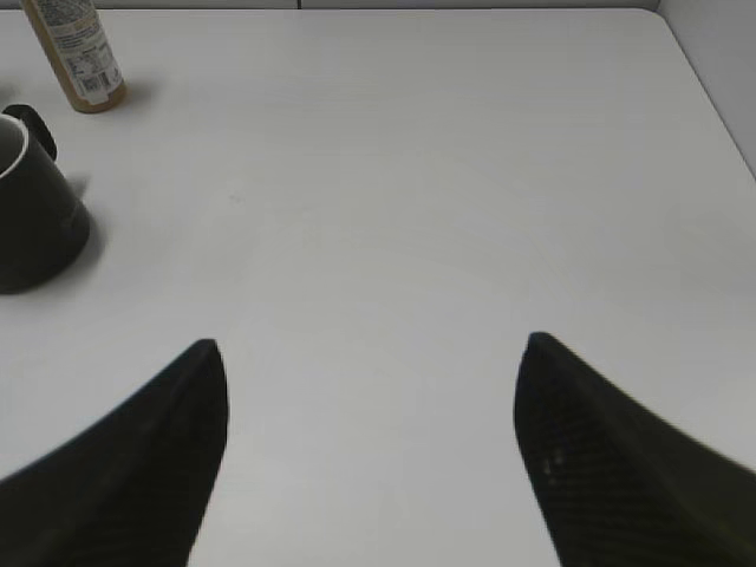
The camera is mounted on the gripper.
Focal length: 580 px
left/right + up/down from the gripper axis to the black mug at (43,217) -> Left by 20.7cm / down by 5.6cm.
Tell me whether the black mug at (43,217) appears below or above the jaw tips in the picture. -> Above.
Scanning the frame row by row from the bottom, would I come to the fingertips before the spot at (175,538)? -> No.
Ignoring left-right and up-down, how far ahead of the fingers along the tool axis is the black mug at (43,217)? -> 25.8cm.
